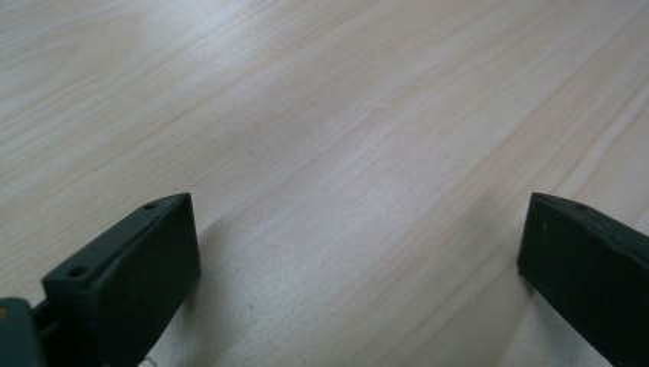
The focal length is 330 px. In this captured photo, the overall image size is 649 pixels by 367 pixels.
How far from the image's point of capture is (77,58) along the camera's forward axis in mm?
139

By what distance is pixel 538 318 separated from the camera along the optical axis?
86 mm

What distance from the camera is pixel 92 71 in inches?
5.30

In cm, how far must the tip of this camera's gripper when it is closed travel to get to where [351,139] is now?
2.2

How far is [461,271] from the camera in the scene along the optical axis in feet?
0.308

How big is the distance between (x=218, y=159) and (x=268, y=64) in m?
0.047

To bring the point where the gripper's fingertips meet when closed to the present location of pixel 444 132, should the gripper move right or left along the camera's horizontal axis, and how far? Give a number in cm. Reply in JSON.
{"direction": "right", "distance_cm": 3.2}

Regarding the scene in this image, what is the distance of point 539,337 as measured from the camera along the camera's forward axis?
8.5 cm

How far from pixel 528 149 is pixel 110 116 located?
150mm

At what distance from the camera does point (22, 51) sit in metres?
0.142

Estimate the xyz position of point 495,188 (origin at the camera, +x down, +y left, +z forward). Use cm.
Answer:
(0.2, -5.5, 10.5)

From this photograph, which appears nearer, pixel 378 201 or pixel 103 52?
pixel 378 201

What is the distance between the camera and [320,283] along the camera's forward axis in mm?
92

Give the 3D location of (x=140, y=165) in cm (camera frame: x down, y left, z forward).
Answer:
(-0.6, 6.3, 11.3)

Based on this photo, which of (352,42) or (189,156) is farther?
(352,42)

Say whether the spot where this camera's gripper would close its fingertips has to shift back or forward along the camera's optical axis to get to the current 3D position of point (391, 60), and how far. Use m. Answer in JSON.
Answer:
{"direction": "forward", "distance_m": 0.021}

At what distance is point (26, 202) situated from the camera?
4.22 inches

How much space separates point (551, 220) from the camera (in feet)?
0.236

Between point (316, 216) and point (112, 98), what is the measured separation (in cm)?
9.3

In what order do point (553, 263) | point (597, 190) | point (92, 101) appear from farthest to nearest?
point (92, 101), point (597, 190), point (553, 263)

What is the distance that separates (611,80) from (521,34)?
1.50 inches

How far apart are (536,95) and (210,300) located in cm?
13.3

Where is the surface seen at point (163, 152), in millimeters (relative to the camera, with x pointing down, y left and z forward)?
(-11, 56, 116)

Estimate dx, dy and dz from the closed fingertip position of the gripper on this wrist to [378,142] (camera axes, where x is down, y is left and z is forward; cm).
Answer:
(-2.1, -0.9, 0.3)

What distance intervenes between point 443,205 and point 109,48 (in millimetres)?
150

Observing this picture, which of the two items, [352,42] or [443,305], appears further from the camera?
[352,42]

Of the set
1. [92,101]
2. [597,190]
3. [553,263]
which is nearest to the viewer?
[553,263]
